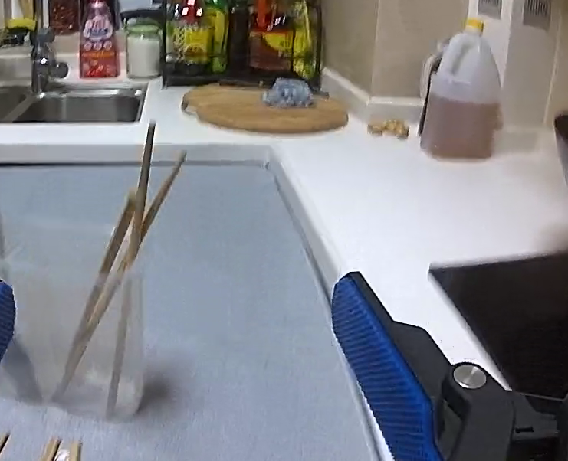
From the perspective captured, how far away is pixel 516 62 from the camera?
2.619 feet

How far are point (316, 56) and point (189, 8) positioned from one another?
1.115 feet

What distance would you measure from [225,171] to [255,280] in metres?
0.297

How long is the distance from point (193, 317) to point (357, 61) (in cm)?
71.0

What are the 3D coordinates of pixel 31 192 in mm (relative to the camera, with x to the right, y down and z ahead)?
(-386, -52, 647)

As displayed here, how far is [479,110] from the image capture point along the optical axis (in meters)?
0.773

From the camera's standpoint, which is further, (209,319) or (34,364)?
(209,319)

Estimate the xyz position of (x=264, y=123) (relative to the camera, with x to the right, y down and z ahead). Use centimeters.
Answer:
(-3.3, -19.5, 84.8)

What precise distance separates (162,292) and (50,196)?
0.286 meters

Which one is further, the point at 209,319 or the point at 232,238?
the point at 232,238

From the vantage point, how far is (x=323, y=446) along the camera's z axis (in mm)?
353

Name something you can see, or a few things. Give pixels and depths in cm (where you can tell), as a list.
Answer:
- grey mat (234, 350): 43.8 cm
- clear two-part holder (65, 335)

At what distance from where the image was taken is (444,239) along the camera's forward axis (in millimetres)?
562

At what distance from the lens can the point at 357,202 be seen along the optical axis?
630 mm

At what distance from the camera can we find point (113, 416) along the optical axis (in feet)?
1.138

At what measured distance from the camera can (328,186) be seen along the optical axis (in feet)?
2.195

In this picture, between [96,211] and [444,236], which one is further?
[96,211]

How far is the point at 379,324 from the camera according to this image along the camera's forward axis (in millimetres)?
103
